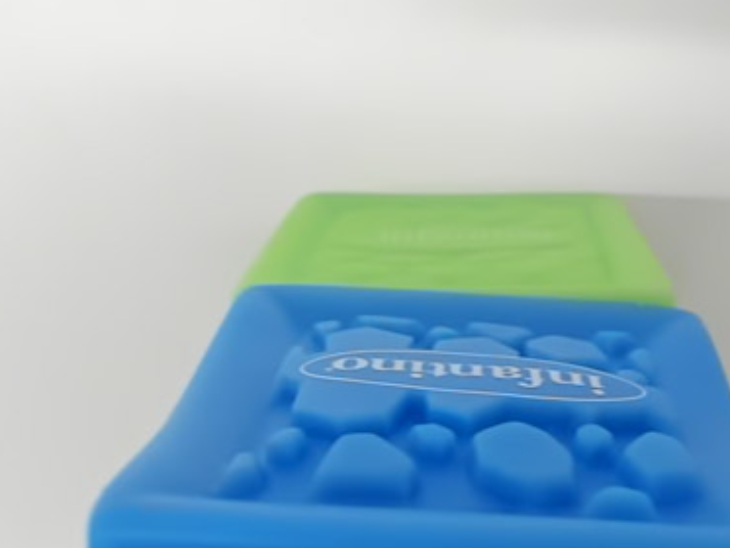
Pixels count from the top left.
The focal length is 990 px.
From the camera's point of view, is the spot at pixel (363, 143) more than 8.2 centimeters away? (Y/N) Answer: Y.
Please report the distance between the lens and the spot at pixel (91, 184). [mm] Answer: 169 millimeters.
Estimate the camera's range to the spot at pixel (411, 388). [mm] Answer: 88 millimeters.
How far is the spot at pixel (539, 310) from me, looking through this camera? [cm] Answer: 10.9 centimeters.
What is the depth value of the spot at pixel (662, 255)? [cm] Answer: 16.1 centimeters.
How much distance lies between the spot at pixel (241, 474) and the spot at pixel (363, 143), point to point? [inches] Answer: 3.6 inches.
